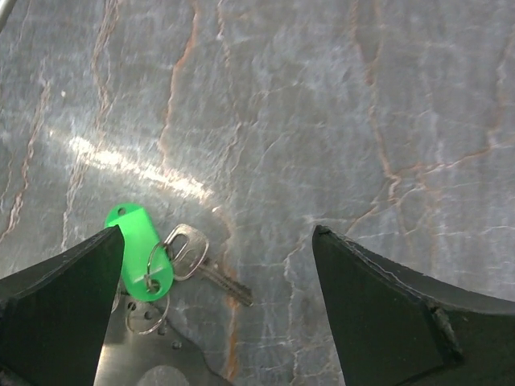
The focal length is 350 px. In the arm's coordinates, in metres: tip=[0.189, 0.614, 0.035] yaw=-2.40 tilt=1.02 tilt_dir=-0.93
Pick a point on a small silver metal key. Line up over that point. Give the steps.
Small silver metal key: at (191, 261)
Spot straight below the gripper: (210, 233)
Error right in the picture ≈ -0.009 m
Error up in the picture ≈ -0.014 m
Picture right, in the arm's axes = (cos(yaw), sin(yaw)) = (cos(-2.40), sin(-2.40)) = (-0.737, -0.675)
Picture up, in the arm's axes = (-sin(yaw), cos(yaw)) = (0.675, -0.737)
Move = error right * picture right + error up * picture up = -0.009 * (-0.737, -0.675) + (-0.014) * (0.675, -0.737) = (-0.003, 0.016) m
Target = tip + move = (0.189, 0.614) + (-0.003, 0.016) = (0.186, 0.630) m
Distance to move = sqrt((-0.003)^2 + 0.016^2) = 0.016 m
Lined up to begin with (within 0.02 m)? 0.016 < 0.02, so yes
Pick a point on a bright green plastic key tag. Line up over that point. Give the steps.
Bright green plastic key tag: at (129, 216)
Spot straight below the gripper: (210, 233)
Error right in the picture ≈ -0.039 m
Error up in the picture ≈ 0.007 m
Picture right, in the arm's axes = (cos(yaw), sin(yaw)) = (cos(-2.40), sin(-2.40)) = (-0.737, -0.675)
Picture up, in the arm's axes = (-sin(yaw), cos(yaw)) = (0.675, -0.737)
Move = error right * picture right + error up * picture up = -0.039 * (-0.737, -0.675) + 0.007 * (0.675, -0.737) = (0.033, 0.021) m
Target = tip + move = (0.189, 0.614) + (0.033, 0.021) = (0.222, 0.635) m
Distance to move = sqrt(0.033^2 + 0.021^2) = 0.039 m
Lined up to begin with (within 0.02 m)? 0.039 >= 0.02, so no
